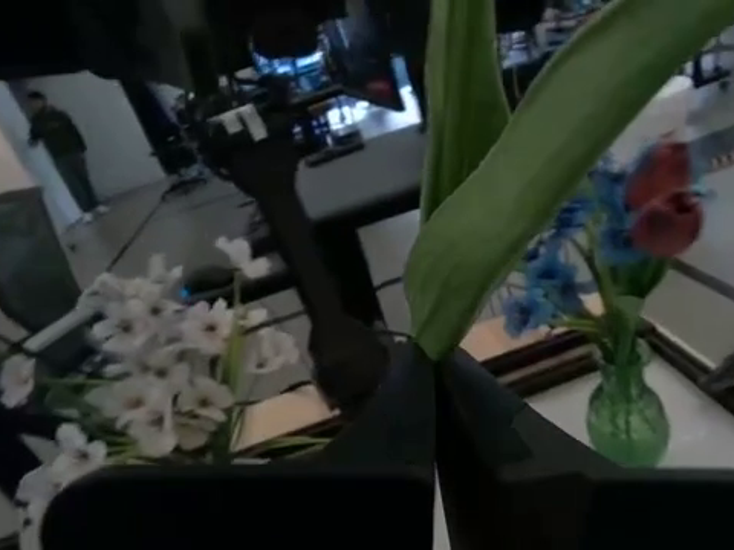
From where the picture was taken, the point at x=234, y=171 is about 18.6in away.
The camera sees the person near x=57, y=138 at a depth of 182.3in.
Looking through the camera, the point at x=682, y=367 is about 22.0in away.
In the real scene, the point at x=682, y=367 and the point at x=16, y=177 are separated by 215.2in, point to point.
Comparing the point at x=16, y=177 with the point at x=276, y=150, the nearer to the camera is the point at x=276, y=150.
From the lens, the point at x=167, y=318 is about 13.5in away.
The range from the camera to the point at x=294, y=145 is 19.4in.
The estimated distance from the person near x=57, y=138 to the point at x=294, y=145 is 200.7in.
